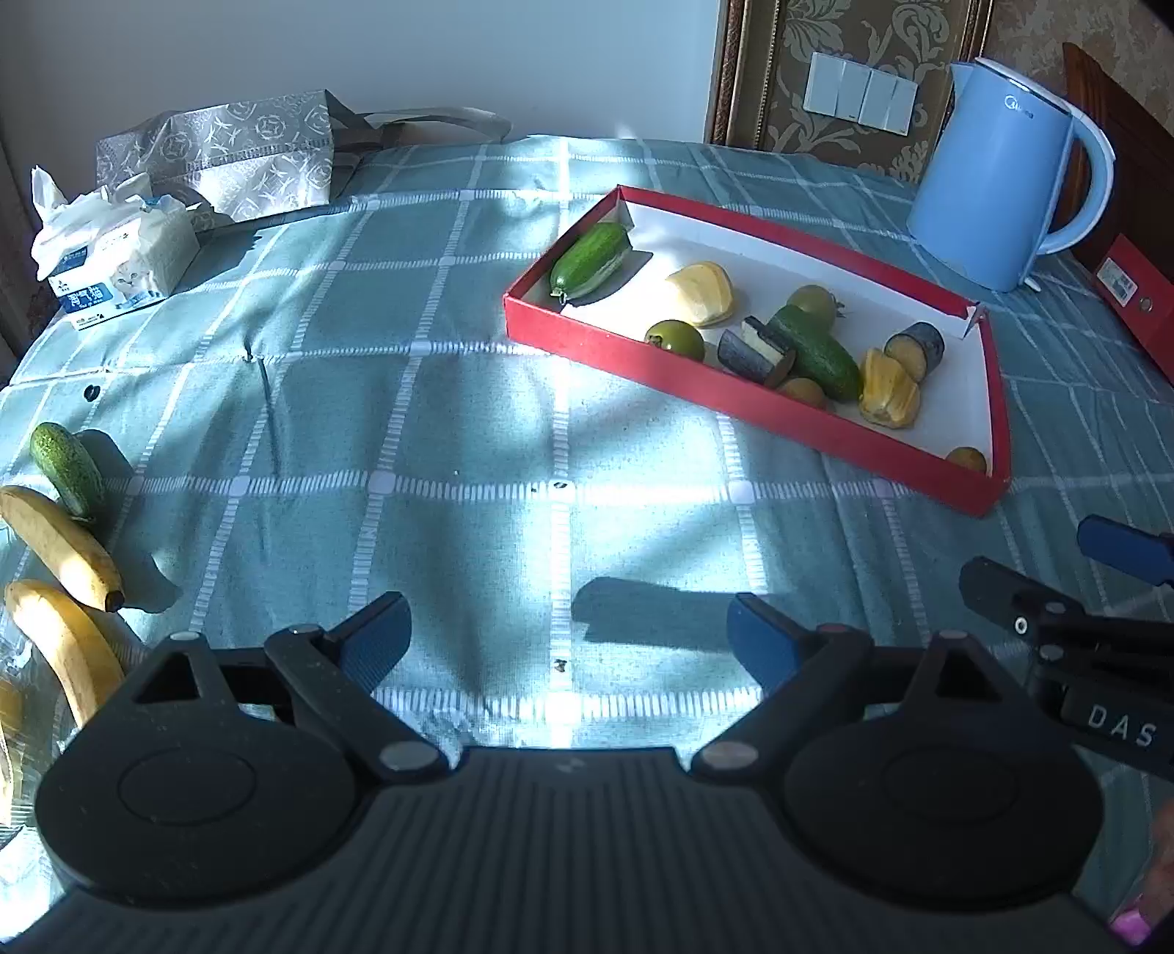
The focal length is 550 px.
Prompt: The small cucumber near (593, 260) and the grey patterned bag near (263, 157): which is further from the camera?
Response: The grey patterned bag.

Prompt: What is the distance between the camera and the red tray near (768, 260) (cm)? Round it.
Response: 39 cm.

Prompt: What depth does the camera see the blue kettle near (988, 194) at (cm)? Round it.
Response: 37 cm.

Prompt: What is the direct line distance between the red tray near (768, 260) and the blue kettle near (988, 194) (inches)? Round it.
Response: 11 in.

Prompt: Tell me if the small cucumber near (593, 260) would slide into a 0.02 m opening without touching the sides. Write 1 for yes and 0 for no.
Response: 0

